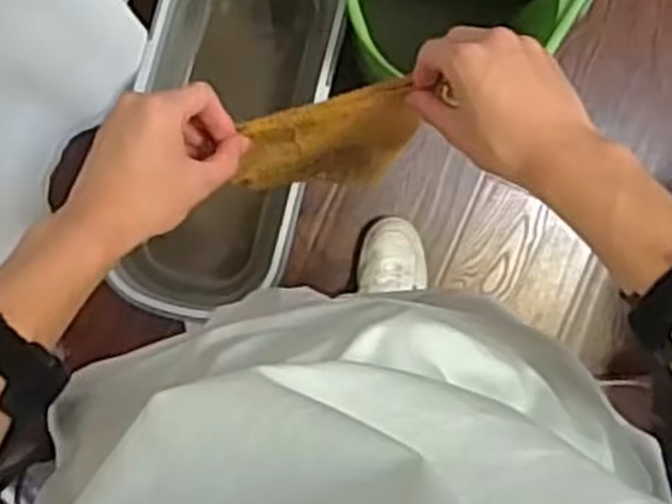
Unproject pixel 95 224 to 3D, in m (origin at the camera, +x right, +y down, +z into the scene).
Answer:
(-0.130, -0.016, 0.496)

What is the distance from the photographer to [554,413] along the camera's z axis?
18.59 inches

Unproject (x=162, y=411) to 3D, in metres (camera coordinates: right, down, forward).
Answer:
(-0.067, 0.061, 0.366)

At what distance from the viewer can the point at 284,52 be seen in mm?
1328

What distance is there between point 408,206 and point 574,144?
902mm

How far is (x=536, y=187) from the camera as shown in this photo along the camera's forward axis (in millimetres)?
488

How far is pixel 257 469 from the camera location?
0.34 meters

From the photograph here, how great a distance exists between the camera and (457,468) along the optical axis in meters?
0.35

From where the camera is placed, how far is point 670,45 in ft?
4.54

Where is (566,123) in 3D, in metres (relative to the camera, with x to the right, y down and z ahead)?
(0.128, -0.072, 0.501)

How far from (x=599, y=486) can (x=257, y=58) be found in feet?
3.51

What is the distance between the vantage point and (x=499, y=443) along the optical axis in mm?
374

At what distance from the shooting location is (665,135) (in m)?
1.39

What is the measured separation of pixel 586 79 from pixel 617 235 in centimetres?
98.4

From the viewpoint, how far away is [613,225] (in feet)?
1.50
